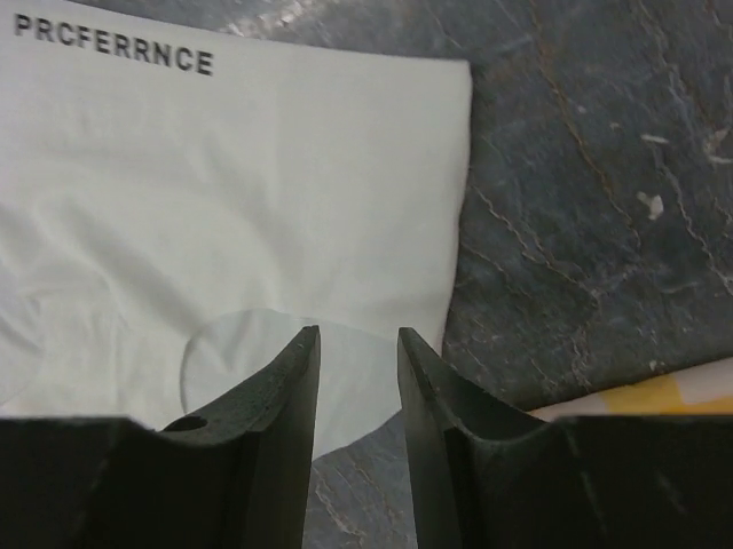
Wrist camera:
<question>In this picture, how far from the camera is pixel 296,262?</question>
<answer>About 188 millimeters.</answer>
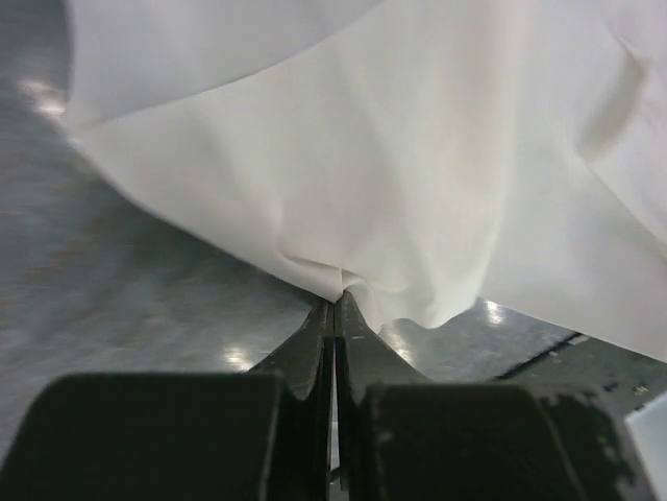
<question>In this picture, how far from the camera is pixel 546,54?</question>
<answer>About 130 millimeters.</answer>
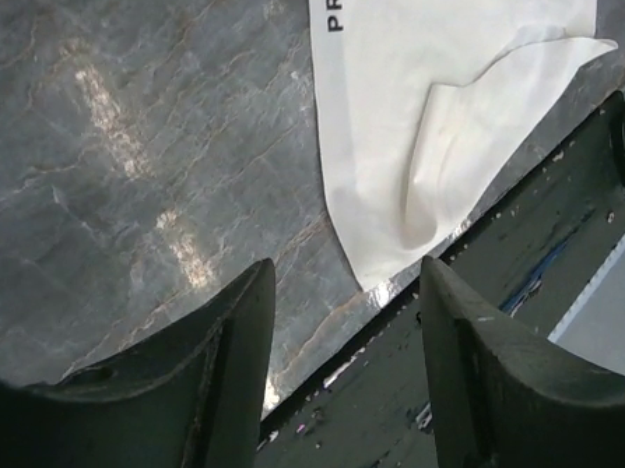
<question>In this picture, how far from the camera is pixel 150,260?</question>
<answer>About 186 millimeters.</answer>
